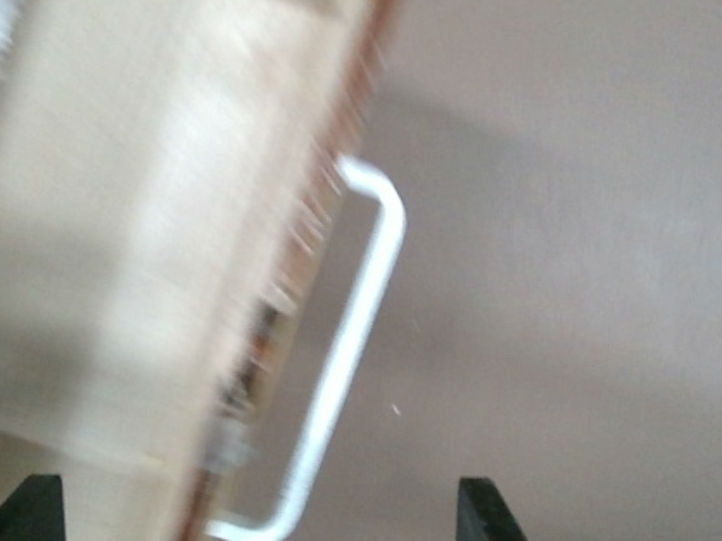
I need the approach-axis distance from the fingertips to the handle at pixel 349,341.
Something like 0.261 m.
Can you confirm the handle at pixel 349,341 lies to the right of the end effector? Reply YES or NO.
YES
